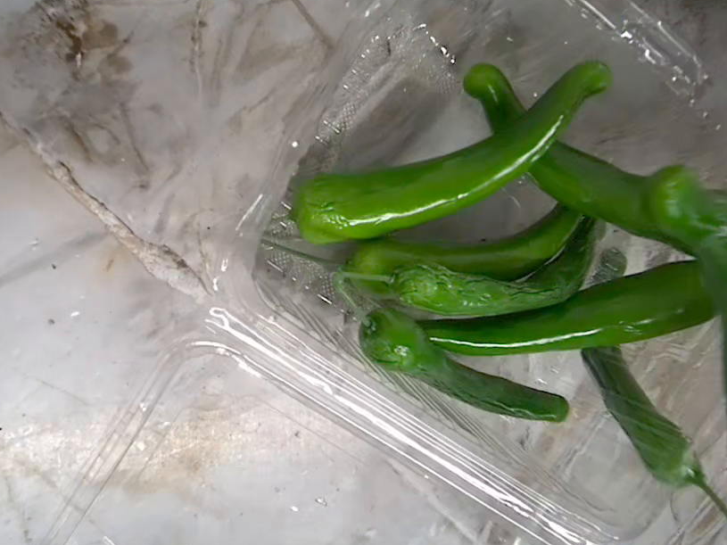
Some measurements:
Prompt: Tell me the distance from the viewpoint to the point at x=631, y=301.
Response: Approx. 0.22 meters

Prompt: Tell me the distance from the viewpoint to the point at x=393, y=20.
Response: Approx. 0.24 meters

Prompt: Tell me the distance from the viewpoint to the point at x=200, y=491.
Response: Approx. 0.23 meters

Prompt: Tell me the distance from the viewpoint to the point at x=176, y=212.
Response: Approx. 0.21 meters

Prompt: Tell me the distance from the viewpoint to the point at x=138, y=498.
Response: Approx. 0.21 meters

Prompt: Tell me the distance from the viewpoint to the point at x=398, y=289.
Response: Approx. 0.22 meters

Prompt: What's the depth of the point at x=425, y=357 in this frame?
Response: Approx. 0.22 meters

